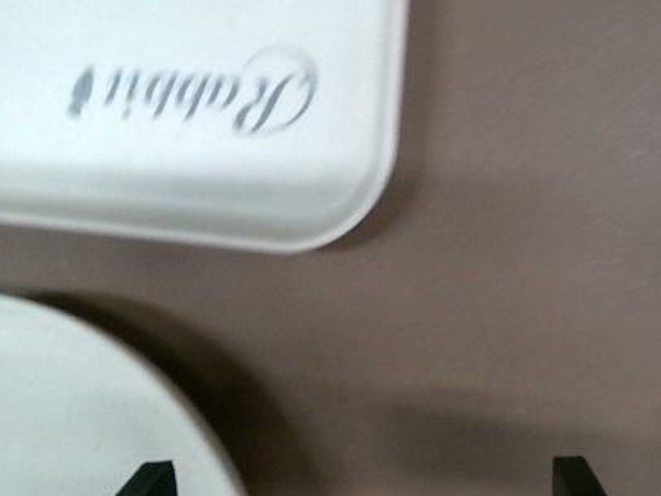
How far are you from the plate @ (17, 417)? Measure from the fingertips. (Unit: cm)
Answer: approx. 15.0 cm
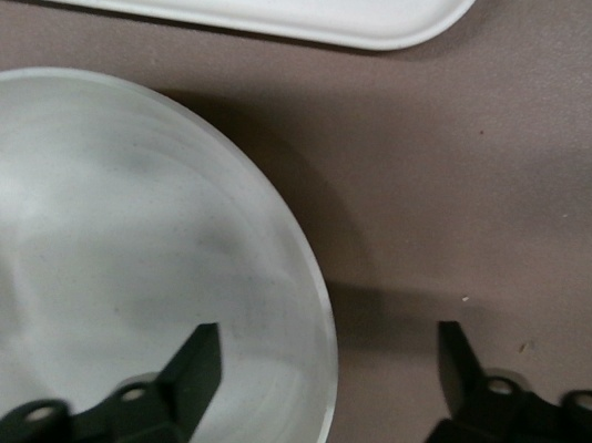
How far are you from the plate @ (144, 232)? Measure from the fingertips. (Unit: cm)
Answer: approx. 8.7 cm
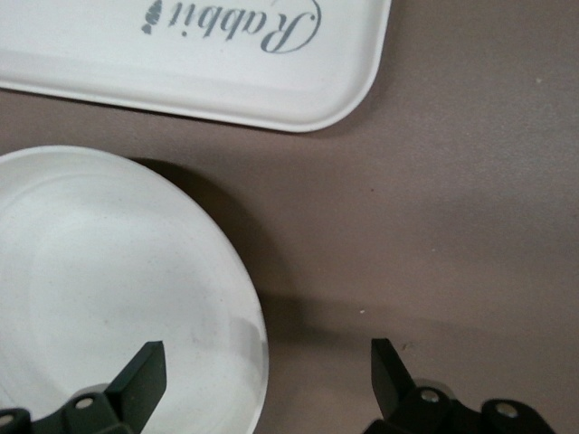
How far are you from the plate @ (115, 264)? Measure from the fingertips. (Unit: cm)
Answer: approx. 10.0 cm
